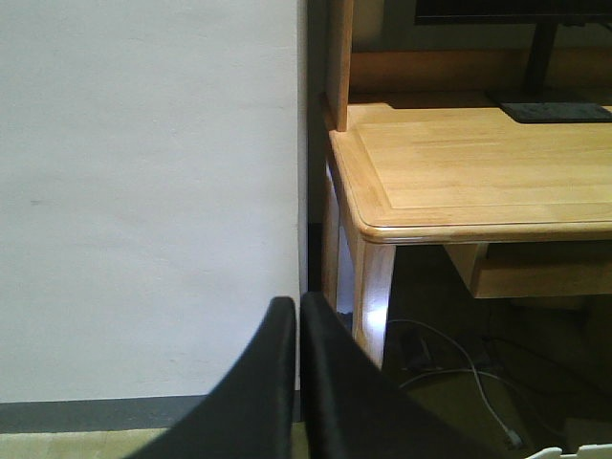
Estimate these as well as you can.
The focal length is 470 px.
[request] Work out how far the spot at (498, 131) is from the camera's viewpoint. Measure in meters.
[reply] roughly 0.771 meters
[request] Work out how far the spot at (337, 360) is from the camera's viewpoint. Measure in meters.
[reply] roughly 0.086 meters
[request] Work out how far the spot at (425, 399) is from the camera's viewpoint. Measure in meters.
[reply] roughly 1.212 meters
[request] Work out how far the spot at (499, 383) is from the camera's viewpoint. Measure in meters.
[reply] roughly 1.247 meters
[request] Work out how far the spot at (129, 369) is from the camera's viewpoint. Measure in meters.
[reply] roughly 1.021 meters
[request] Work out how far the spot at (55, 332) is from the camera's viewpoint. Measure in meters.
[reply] roughly 0.962 meters
